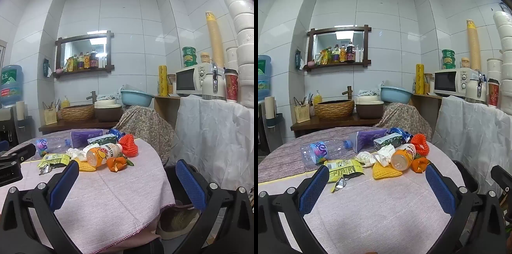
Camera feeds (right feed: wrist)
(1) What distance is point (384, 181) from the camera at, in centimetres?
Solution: 30.8 centimetres
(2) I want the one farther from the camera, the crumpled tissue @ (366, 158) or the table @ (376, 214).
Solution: the crumpled tissue
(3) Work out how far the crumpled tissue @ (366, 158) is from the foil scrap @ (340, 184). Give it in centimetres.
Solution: 11.6 centimetres
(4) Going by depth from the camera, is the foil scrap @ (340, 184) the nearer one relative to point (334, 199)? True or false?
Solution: false
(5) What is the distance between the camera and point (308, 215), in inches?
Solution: 6.5 inches
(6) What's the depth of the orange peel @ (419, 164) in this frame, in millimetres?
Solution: 354 millimetres
